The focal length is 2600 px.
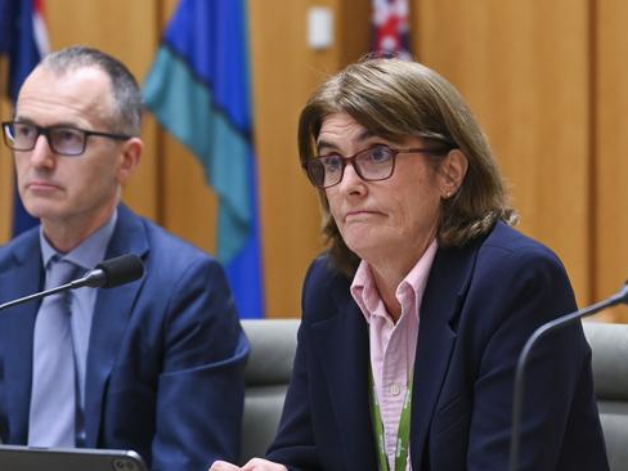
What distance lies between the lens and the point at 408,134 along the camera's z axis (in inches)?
184

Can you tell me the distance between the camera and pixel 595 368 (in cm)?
509

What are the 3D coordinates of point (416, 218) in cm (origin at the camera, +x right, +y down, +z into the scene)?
(19, -3, 479)

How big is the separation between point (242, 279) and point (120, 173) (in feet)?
17.3

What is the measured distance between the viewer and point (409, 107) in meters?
4.67

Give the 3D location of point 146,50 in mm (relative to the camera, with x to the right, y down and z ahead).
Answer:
(-743, -817, 11536)

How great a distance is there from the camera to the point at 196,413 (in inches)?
214

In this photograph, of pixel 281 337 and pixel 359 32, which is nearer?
pixel 281 337

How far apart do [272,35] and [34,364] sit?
6.06 m

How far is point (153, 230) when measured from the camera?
237 inches

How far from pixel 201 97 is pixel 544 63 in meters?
1.49

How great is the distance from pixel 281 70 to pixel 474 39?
878 millimetres

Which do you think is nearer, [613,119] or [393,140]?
[393,140]

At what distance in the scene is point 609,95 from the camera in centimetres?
1095

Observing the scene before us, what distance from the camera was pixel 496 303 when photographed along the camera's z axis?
14.6 ft

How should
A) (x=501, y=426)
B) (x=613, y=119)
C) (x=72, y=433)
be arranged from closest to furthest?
(x=501, y=426)
(x=72, y=433)
(x=613, y=119)

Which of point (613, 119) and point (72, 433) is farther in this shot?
point (613, 119)

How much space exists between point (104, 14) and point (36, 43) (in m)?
0.74

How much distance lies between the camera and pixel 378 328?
16.1 feet

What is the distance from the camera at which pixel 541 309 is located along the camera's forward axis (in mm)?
4428

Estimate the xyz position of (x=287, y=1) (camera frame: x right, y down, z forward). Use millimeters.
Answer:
(-119, -1050, 11714)

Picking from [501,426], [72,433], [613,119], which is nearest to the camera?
[501,426]

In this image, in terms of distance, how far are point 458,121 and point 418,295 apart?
0.33 metres
